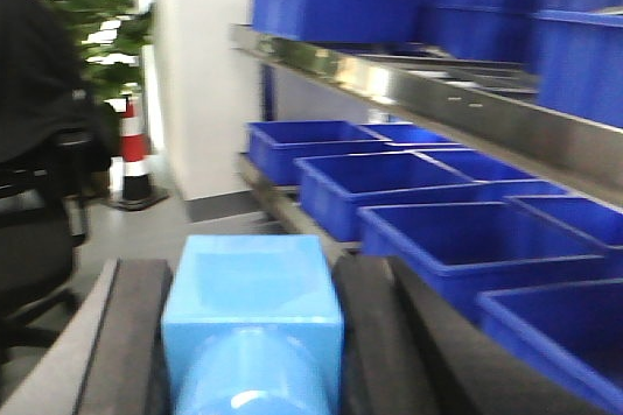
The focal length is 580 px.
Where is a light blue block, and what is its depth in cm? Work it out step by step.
Location: (253, 318)
Endpoints: (163, 338), (342, 338)
Apparent size = 342 - 163 = 179 px
Physical size ≈ 2.8 cm
Depth = focal length · physical size / apparent size = 580 · 2.8 / 179 = 9.1 cm
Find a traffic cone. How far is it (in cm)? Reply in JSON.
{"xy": [139, 194], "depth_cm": 261.8}
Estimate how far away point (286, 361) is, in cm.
8.8
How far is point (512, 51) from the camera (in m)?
1.609
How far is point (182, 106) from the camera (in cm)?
230.3
